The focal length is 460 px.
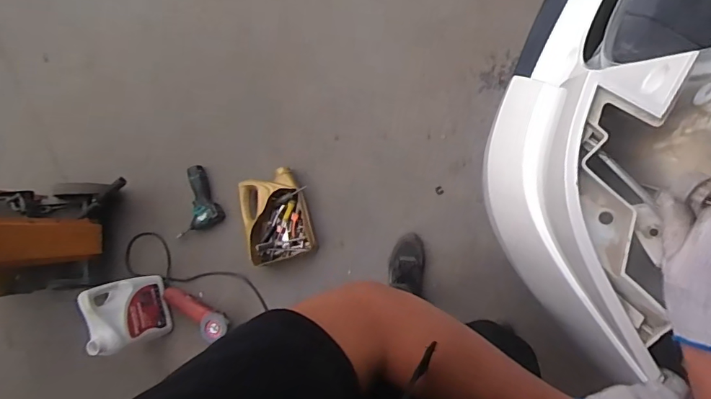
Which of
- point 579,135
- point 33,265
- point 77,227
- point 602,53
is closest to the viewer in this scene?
point 579,135

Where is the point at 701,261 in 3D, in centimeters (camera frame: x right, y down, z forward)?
(27.2, 4.9, 36.0)

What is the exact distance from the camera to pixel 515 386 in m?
0.376

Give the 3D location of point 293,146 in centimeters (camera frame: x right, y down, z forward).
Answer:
(-21.7, -18.4, 158.8)

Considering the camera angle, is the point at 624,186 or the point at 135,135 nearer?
the point at 624,186

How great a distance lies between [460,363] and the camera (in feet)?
1.185

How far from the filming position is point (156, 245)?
1.618 metres

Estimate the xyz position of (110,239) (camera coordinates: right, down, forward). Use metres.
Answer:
(-0.841, 0.138, 1.572)

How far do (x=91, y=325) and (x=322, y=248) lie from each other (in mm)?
727

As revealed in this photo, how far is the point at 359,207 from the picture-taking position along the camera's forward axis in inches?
61.31

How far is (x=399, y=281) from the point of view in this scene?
1.352 m

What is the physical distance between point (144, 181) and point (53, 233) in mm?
311

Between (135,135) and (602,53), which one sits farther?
(135,135)

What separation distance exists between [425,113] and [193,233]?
89.6 centimetres

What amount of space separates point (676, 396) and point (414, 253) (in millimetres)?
1001

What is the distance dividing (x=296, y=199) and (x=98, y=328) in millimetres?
696

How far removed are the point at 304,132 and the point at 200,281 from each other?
0.631 m

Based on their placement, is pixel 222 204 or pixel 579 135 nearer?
pixel 579 135

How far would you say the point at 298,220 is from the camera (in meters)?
1.488

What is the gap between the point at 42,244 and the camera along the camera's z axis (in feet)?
4.427

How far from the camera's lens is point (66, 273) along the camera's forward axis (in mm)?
1509

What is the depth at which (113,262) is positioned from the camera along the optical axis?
1.594 meters

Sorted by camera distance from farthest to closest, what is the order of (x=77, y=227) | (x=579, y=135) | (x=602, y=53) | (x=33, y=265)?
(x=77, y=227)
(x=33, y=265)
(x=602, y=53)
(x=579, y=135)
